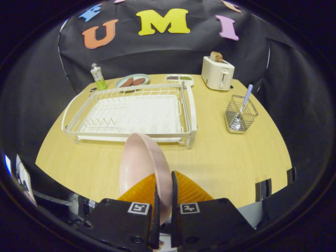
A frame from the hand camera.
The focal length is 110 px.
**Question:** How far from the camera would you say the green bottle near (98, 77) is?
**Answer:** 19.0 inches.

**Question:** Which is at less depth: the point at (102, 159) or the white dish rack near (130, 113)?
**Answer:** The point at (102, 159).

**Question:** For this image, determine the depth of the cream toaster near (217, 73).
**Answer:** 17.1 inches.

**Question:** The wooden table near (227, 157) is less than 20 inches from camera, true? Reply YES or NO.
**Answer:** YES.

